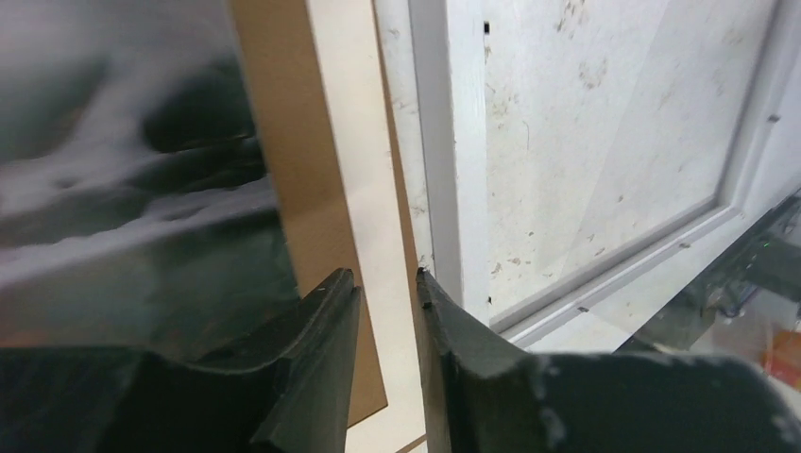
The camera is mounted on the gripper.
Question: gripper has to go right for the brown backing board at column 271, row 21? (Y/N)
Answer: N

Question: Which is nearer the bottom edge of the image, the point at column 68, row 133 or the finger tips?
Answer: The finger tips are nearer the bottom of the image than the point at column 68, row 133.

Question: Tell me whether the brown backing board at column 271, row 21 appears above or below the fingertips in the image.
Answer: In the image, the brown backing board at column 271, row 21 is above the fingertips.

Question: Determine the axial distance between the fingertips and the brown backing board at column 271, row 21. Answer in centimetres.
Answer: Still 6.5 centimetres.

